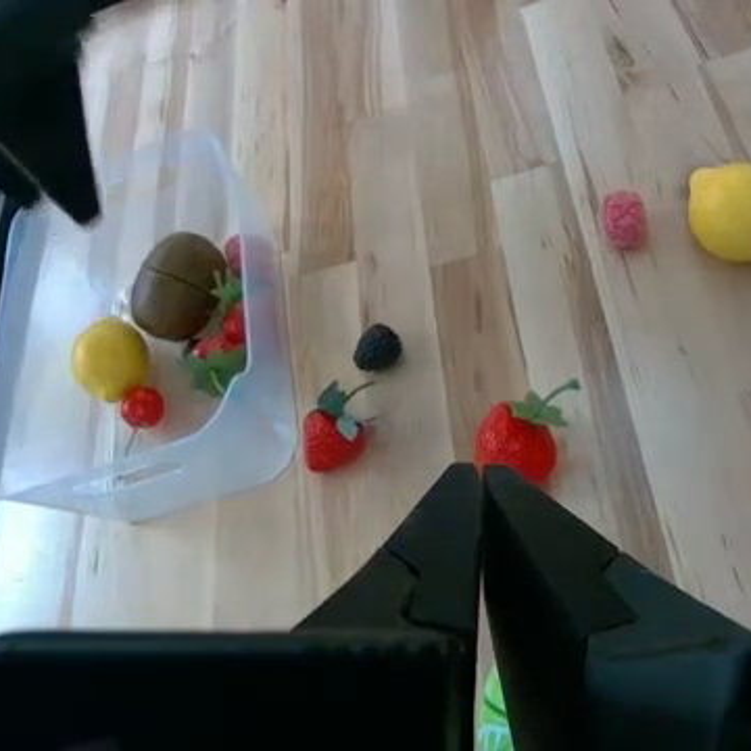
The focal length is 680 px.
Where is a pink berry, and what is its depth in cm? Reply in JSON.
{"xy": [624, 209], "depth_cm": 34.1}
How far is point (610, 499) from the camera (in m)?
0.298
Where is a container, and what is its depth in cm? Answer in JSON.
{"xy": [59, 457], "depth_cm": 40.2}
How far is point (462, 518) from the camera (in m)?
0.082
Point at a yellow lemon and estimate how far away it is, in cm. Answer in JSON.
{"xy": [741, 209], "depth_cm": 30.9}
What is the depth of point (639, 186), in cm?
36.2
